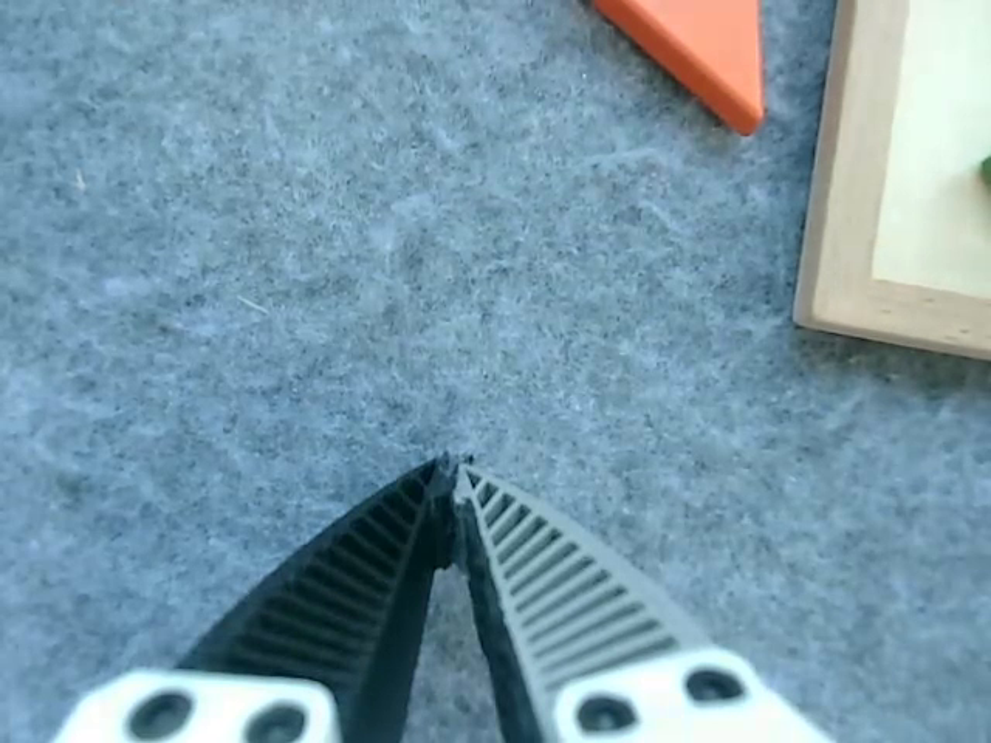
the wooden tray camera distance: 5.0 inches
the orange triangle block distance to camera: 4.9 inches
